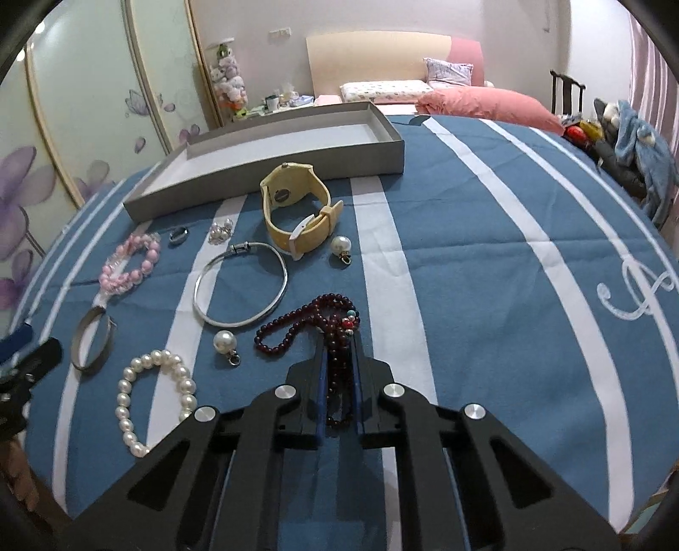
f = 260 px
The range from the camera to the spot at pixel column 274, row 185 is 19.5 cm.
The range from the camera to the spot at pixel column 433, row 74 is 152.1 cm.
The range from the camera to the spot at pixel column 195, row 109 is 147.8 cm.
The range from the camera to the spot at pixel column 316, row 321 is 13.8 cm.
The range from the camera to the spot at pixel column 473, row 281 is 14.6 cm.
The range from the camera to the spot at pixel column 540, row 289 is 13.4 cm.
